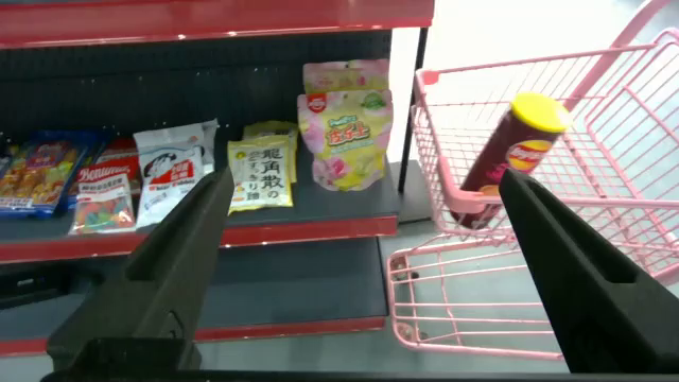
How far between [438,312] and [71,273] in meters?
1.096

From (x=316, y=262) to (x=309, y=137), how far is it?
510 mm

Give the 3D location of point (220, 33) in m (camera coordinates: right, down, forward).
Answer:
(-0.123, -0.164, 0.362)

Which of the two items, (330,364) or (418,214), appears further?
(418,214)

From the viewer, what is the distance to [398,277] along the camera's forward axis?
1.049 metres

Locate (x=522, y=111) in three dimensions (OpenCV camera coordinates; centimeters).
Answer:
(20.9, -9.0, 39.6)

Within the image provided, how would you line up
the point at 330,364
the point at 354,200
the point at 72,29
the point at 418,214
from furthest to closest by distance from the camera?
1. the point at 418,214
2. the point at 330,364
3. the point at 354,200
4. the point at 72,29

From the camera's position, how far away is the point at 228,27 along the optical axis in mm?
360

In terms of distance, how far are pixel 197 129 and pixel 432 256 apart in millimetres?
795

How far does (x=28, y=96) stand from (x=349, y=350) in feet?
3.241

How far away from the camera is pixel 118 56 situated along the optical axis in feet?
2.260

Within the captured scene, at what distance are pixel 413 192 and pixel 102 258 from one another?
42.21 inches

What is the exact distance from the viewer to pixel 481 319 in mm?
1023

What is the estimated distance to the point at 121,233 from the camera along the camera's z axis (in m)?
0.658

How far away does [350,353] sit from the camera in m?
0.989

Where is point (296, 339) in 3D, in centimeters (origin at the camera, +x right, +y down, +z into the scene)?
(-12.2, 43.1, 101.4)

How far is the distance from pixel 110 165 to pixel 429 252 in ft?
2.818

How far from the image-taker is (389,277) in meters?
0.995

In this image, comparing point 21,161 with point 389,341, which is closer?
point 21,161

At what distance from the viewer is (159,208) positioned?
26.43 inches

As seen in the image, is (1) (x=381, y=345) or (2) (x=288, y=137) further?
(1) (x=381, y=345)

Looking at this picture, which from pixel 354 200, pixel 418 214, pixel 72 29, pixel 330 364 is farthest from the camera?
pixel 418 214

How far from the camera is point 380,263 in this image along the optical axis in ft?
3.386
